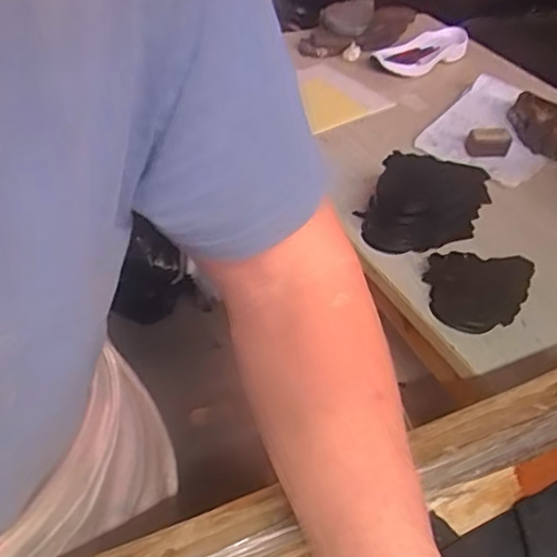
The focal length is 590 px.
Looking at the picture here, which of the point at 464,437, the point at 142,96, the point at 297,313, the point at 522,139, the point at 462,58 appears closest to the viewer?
the point at 142,96

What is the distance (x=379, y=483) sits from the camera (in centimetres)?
27.4

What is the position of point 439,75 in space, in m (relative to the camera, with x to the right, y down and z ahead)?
(0.331, -0.416, 1.231)

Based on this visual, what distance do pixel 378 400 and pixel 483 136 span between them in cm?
86.4

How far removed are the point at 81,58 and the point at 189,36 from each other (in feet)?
0.144

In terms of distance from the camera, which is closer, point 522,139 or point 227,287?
point 227,287

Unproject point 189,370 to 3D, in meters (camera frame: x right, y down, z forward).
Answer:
(-0.233, 0.243, 1.547)

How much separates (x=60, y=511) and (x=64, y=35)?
0.960ft

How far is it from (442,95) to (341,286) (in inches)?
38.20

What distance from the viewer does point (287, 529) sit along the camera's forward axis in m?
0.330

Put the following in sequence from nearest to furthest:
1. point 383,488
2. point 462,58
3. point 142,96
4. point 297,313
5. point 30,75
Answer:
point 30,75 < point 142,96 < point 383,488 < point 297,313 < point 462,58

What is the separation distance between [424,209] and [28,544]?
0.602 metres

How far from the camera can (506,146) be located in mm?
1038

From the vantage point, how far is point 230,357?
5.056 ft

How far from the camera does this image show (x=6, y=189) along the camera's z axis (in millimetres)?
206

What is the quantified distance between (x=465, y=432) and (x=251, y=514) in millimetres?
149

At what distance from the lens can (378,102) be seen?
1.154 meters

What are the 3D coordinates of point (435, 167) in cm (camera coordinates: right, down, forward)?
(22.1, -15.6, 84.5)

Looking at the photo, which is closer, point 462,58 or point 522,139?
point 522,139

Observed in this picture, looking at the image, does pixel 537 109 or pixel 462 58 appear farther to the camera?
pixel 462 58

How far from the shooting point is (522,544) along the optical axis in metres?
0.347

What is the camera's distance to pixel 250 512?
339 mm

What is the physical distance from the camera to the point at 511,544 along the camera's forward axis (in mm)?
349
